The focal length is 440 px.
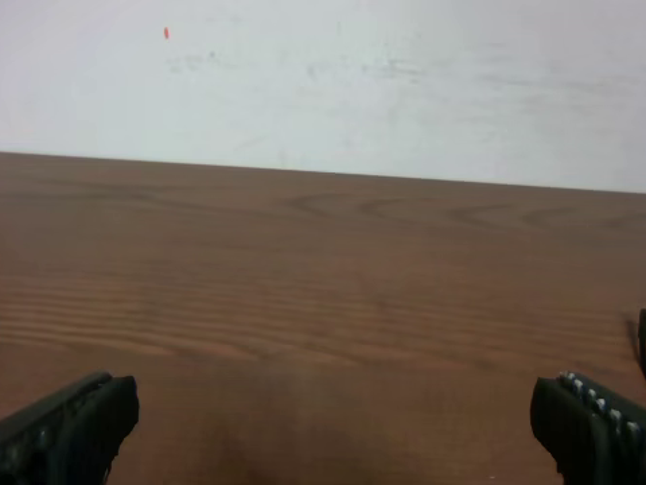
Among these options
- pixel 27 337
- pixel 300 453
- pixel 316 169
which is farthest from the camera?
pixel 316 169

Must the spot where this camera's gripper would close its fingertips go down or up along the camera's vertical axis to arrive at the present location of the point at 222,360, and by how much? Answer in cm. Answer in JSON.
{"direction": "down", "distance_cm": 5.0}

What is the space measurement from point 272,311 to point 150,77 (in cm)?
37.4

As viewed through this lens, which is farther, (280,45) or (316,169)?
(316,169)

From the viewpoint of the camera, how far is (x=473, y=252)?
17.83 inches

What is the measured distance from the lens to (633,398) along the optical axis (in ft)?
0.987

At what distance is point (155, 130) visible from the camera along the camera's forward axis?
1.937 ft

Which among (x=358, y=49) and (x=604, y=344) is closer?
(x=604, y=344)

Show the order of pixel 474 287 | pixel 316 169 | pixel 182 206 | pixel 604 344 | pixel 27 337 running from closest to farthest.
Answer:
1. pixel 27 337
2. pixel 604 344
3. pixel 474 287
4. pixel 182 206
5. pixel 316 169

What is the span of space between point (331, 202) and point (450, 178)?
0.190 metres

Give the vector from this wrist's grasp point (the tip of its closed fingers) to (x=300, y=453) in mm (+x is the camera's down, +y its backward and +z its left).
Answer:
(90, -161, 15)

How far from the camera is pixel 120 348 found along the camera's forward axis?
318 millimetres

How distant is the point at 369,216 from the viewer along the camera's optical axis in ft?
1.663

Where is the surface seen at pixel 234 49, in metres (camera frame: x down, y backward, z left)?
(-0.234, -0.532, 0.107)

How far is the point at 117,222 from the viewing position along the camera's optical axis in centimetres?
46.5

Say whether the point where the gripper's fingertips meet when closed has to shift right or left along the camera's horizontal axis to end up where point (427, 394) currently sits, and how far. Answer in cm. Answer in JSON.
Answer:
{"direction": "right", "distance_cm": 6.9}

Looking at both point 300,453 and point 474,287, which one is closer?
point 300,453

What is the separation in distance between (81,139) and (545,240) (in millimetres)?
609

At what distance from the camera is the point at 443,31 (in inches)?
20.15

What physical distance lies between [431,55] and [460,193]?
0.580ft

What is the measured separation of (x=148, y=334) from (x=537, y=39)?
532 millimetres

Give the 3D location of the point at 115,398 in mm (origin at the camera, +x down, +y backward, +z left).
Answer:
(30, -86, 40)

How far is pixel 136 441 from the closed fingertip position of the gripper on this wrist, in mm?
214

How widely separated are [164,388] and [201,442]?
5.0cm

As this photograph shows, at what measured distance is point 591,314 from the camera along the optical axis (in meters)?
0.377

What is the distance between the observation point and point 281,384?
0.297m

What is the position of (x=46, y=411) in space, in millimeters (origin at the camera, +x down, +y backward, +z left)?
(28, -72, 45)
